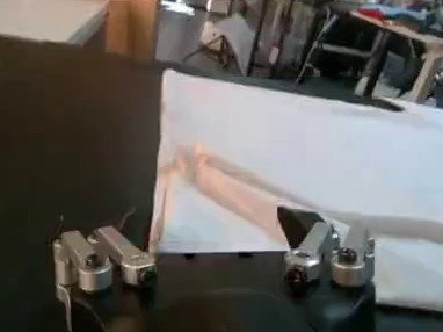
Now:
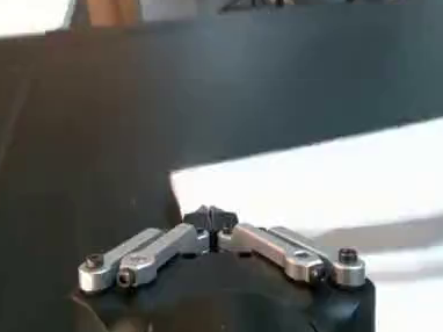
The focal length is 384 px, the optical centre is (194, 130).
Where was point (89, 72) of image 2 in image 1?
[75, 84]
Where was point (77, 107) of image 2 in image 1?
[44, 111]
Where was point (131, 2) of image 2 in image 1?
[147, 54]
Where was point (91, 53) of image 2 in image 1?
[84, 70]
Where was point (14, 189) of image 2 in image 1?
out of view
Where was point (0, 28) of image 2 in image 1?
[3, 28]
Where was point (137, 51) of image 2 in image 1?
[134, 80]
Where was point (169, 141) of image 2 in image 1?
[135, 170]
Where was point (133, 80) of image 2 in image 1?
[119, 103]
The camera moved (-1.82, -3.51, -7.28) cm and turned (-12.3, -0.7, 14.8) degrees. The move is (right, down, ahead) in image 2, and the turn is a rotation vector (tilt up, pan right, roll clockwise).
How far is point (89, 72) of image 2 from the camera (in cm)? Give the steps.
Same point in image 1: (75, 84)
Lens distortion: small
Without the rotation = (75, 84) rotated by (12.3, 0.7, -14.8) degrees = (56, 32)
Shift in y = 32 - 72 = -40 px
Pixels from centre = 32 - 130 = -98 px
Depth = (focal length * move down - pixels from centre * move ahead) / shift = (384 * (-3.51) - (-98) * (-7.28)) / (-40) = (-1347.84 - 713.44) / (-40) = -2061.28 / (-40) = 51.5 cm
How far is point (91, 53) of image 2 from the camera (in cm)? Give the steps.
Same point in image 1: (84, 70)
Lens distortion: small
Without the rotation = (84, 70) rotated by (12.3, 0.7, -14.8) degrees = (61, 14)
Shift in y = 14 - 53 = -39 px
Pixels from centre = 14 - 130 = -116 px
Depth = (focal length * move down - pixels from centre * move ahead) / shift = (384 * (-3.51) - (-116) * (-7.28)) / (-39) = (-1347.84 - 844.48) / (-39) = -2192.32 / (-39) = 56.2 cm
